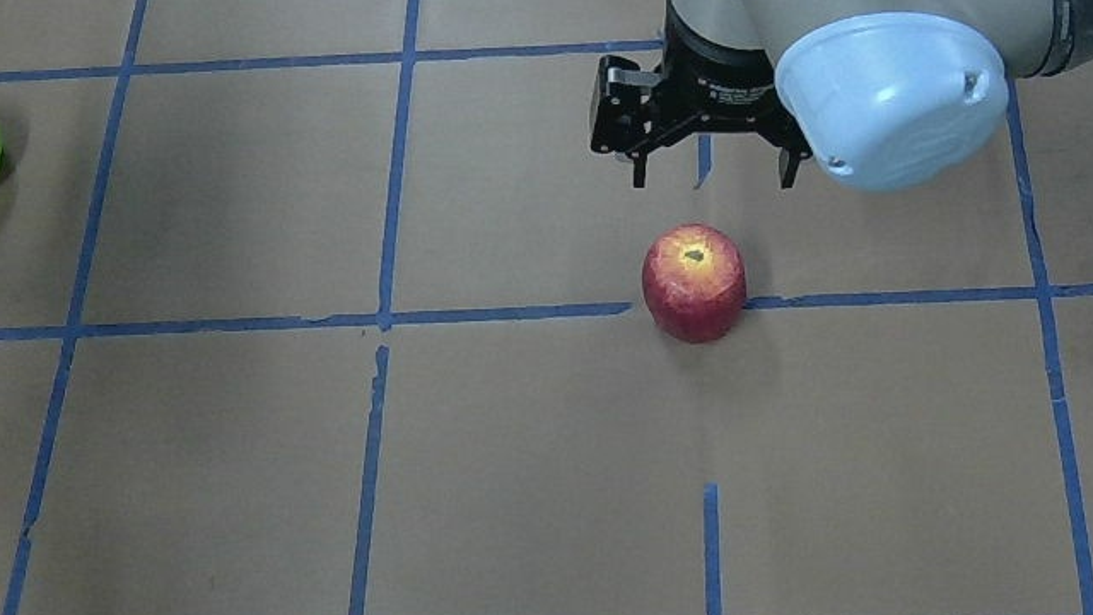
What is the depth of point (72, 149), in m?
0.979
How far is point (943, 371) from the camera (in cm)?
85.4
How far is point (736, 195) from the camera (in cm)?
91.8
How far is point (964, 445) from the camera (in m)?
0.830
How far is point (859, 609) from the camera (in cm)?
78.7
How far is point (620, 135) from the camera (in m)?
0.690
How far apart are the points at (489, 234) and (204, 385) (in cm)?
23.6
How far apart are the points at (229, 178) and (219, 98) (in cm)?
8.3
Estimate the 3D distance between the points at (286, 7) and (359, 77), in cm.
10.8
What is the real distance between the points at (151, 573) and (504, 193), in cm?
37.4
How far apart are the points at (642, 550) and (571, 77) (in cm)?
39.9
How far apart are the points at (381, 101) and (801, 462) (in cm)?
45.6
